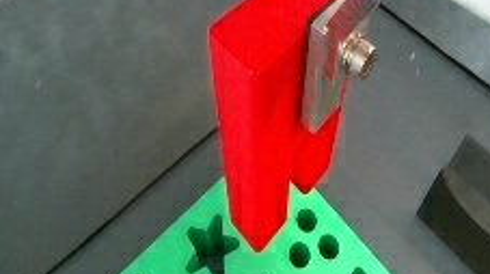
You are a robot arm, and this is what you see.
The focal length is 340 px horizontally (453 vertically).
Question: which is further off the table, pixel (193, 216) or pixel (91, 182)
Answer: pixel (193, 216)

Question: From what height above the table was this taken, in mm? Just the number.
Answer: 374

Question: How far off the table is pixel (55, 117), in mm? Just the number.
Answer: 31

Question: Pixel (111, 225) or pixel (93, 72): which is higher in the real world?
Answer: pixel (93, 72)

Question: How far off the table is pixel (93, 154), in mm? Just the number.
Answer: 22

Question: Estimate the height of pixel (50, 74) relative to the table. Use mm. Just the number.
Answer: 40

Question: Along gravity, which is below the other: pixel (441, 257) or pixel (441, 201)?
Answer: pixel (441, 257)

